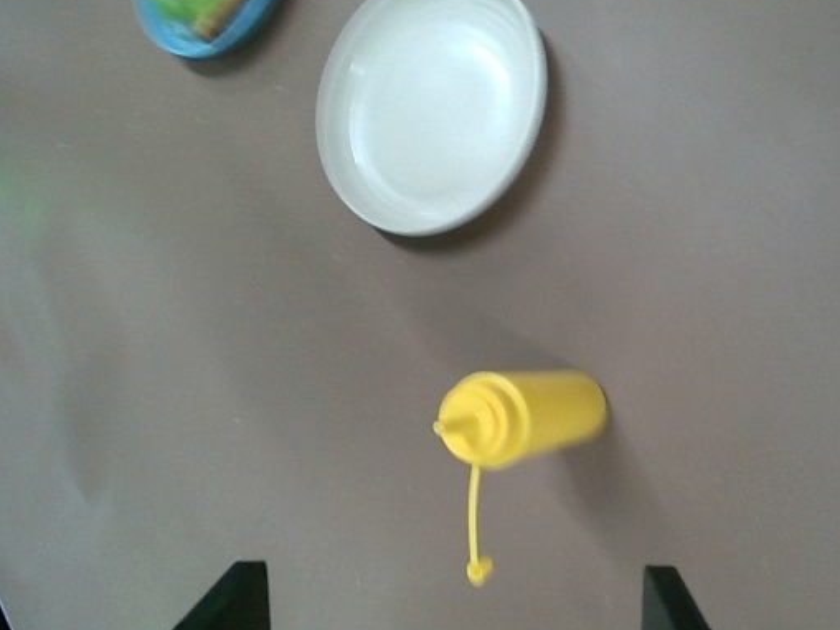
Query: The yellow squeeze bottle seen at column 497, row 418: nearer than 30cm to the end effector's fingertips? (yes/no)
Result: Yes.
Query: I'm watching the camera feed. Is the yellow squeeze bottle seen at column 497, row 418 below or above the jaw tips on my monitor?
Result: Above.
